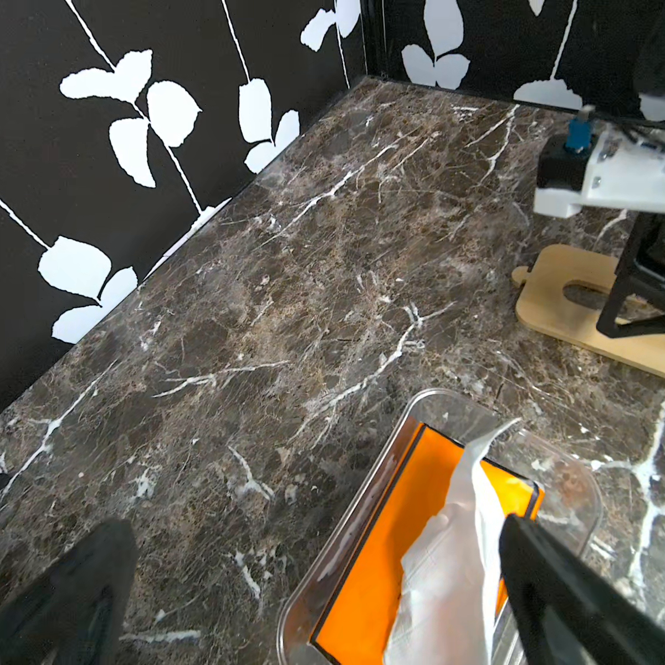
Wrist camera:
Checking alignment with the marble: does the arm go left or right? left
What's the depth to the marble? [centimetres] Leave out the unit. 40.9
